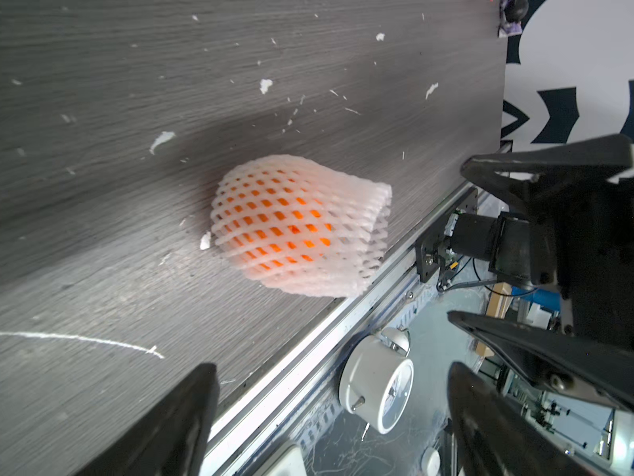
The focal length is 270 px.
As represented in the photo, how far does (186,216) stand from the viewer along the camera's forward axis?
0.16m

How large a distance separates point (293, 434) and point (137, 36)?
1.032 feet

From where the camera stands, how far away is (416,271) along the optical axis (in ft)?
1.27

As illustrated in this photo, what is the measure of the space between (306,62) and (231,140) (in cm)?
8.3

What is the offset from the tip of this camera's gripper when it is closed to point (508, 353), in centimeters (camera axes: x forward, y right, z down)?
(5.0, 10.4, 1.3)

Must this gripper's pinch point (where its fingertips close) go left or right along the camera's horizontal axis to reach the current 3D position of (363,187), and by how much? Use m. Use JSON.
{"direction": "right", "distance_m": 0.023}

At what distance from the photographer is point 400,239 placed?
34.2 cm

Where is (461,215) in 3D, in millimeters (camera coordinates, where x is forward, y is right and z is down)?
(397, 221, -32)

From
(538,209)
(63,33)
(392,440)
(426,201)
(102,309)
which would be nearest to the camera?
(63,33)

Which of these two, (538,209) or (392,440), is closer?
(538,209)

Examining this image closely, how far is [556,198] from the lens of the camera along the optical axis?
0.562 feet

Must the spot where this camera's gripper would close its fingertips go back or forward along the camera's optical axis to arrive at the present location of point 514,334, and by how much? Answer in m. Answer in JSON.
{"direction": "forward", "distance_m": 0.038}

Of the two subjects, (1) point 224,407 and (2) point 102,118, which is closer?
(2) point 102,118

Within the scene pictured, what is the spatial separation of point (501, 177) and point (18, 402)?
29.0 centimetres

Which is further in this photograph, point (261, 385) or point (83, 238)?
point (261, 385)

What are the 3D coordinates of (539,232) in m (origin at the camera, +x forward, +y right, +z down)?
(0.179, 0.154, -0.004)

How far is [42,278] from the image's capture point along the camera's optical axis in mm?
128

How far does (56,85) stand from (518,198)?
0.27 meters

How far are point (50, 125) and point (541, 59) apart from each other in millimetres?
711

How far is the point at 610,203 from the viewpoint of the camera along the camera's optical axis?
15.4cm

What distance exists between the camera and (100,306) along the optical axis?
14.4 centimetres

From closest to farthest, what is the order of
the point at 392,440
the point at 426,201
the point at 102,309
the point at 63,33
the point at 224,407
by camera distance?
the point at 63,33, the point at 102,309, the point at 224,407, the point at 426,201, the point at 392,440

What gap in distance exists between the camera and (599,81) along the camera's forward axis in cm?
44.2

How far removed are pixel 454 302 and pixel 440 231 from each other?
201mm

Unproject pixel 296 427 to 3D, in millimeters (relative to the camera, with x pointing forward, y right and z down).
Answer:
(271, -20, 175)

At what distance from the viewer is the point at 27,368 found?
0.431ft

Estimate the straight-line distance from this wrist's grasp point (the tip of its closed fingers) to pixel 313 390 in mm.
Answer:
206
